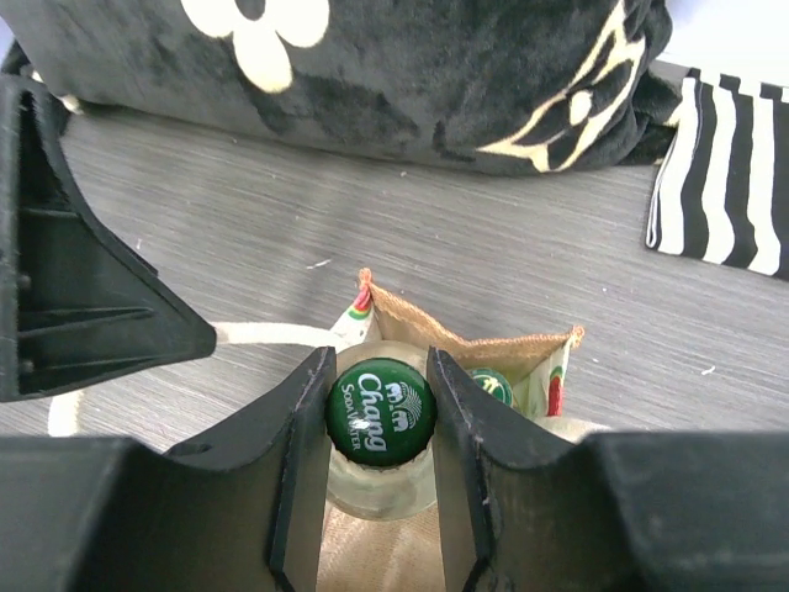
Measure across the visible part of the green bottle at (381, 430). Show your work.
Real size: about 2.6 cm
Edge pixels: (327, 430), (433, 430)
Size in pixels = 433 - 327 = 106 px
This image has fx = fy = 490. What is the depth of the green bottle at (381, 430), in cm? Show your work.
Depth = focal length * real size / size in pixels = 490 * 2.6 / 106 = 12.0 cm
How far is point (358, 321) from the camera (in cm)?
28.7
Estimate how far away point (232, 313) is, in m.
0.44
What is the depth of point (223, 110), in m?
0.40
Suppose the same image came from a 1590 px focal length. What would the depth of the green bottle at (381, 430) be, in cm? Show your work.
Depth = focal length * real size / size in pixels = 1590 * 2.6 / 106 = 39.0 cm
